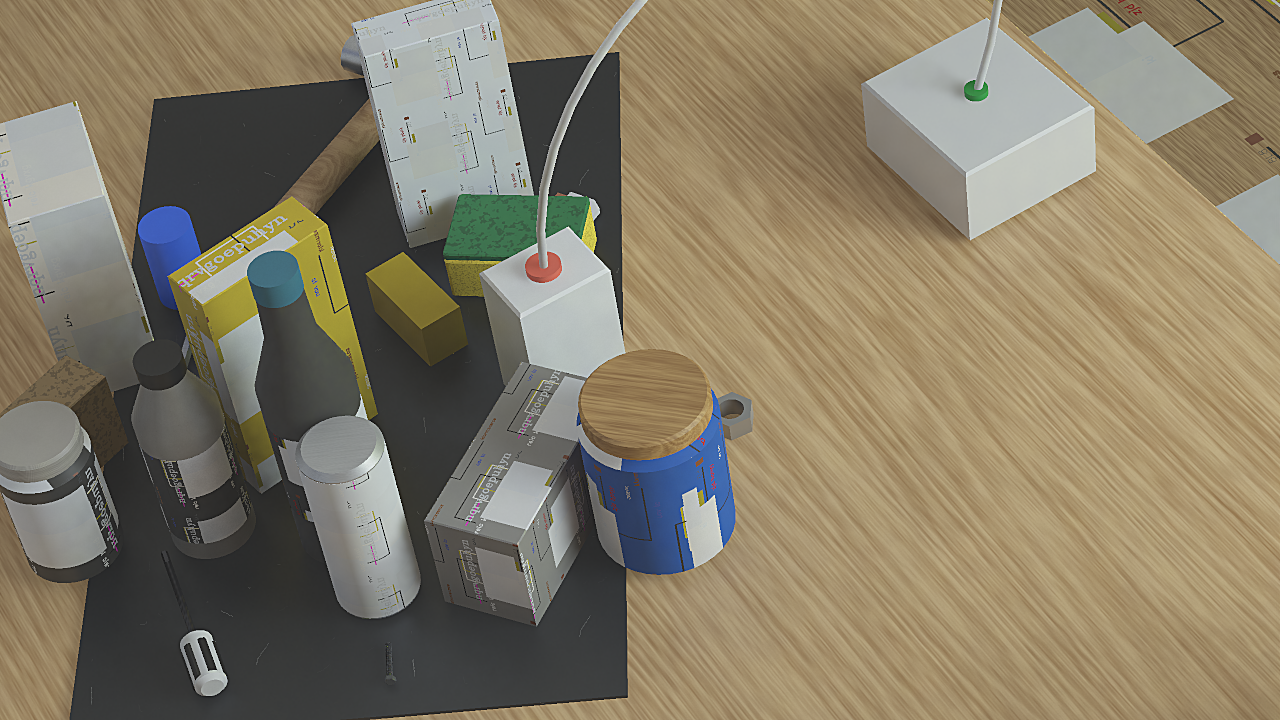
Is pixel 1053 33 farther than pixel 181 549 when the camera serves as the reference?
Yes

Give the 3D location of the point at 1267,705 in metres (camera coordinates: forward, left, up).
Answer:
(1.848, -0.359, -0.198)

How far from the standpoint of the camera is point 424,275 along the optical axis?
212.1 cm

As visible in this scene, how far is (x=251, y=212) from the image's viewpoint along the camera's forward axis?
2236 mm

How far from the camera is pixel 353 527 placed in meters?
1.903

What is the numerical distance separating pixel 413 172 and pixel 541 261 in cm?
18.5

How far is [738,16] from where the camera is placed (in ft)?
7.611

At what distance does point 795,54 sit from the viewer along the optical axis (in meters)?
2.284

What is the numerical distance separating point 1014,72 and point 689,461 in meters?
0.419

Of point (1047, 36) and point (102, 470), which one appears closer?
point (102, 470)

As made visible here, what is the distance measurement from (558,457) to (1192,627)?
388mm

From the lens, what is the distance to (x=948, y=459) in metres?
2.006

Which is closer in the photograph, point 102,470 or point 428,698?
point 428,698

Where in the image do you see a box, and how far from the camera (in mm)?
[71,243], 2035 mm

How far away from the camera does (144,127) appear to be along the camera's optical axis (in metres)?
2.315

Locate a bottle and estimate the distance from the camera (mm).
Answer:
(189, 455), 1952 mm

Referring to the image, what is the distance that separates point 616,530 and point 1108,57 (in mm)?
1413

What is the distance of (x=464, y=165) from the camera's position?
2.154m

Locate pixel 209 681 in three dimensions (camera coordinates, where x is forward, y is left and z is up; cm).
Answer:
(193.0, 25.7, -19.2)
